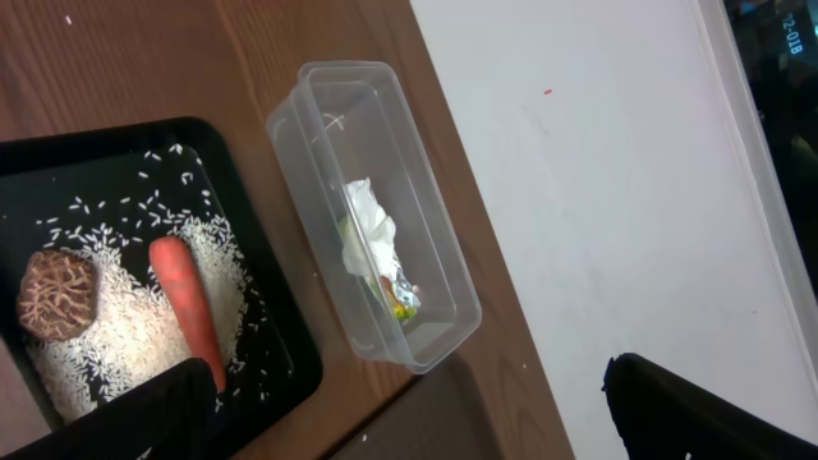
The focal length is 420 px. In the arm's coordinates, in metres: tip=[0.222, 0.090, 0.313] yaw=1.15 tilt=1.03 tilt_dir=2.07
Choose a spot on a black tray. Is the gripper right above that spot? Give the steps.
Black tray: pixel (58, 168)
Spot straight below the gripper: (109, 359)
Gap right in the image ~ -0.059 m
Gap up in the image ~ 0.141 m
Image right, in the arm's axes = (cos(yaw), sin(yaw)) = (cos(1.15), sin(1.15)) = (0.408, 0.913)
Image up, in the arm's axes = (-sin(yaw), cos(yaw)) = (-0.913, 0.408)
Move = gap right * image right + gap up * image up = -0.059 * (0.408, 0.913) + 0.141 * (-0.913, 0.408) = (-0.153, 0.004) m
Goal = tip + move = (0.222, 0.090) + (-0.153, 0.004) = (0.069, 0.094) m
Distance to move = sqrt((-0.153)**2 + 0.004**2) = 0.153 m
Lined up (within 0.02 m)? 0.153 >= 0.02, so no
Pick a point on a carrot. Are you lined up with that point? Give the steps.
Carrot: pixel (171, 257)
Spot straight below the gripper: (109, 359)
Gap right in the image ~ 0.024 m
Gap up in the image ~ 0.080 m
Image right, in the arm's axes = (cos(yaw), sin(yaw)) = (cos(1.15), sin(1.15)) = (0.408, 0.913)
Image up, in the arm's axes = (-sin(yaw), cos(yaw)) = (-0.913, 0.408)
Move = gap right * image right + gap up * image up = 0.024 * (0.408, 0.913) + 0.080 * (-0.913, 0.408) = (-0.063, 0.055) m
Goal = tip + move = (0.222, 0.090) + (-0.063, 0.055) = (0.159, 0.145) m
Distance to move = sqrt((-0.063)**2 + 0.055**2) = 0.084 m
Lined up (within 0.02 m)? 0.084 >= 0.02, so no
